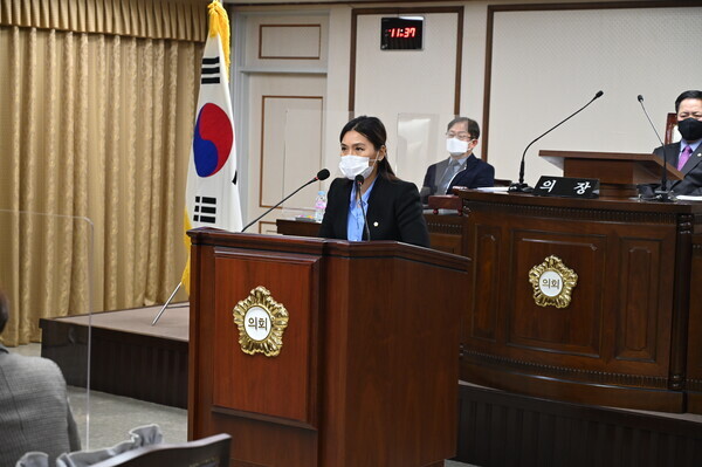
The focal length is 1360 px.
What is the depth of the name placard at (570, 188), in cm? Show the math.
Opposite edges: (535, 185), (599, 188)
Real size ~ 28.9 cm
Apparent size = sqrt((599 - 535)**2 + (188 - 185)**2) = 64 px
Distance = focal length * real size / apparent size = 1360 * 28.9 / 64 = 614.1 cm
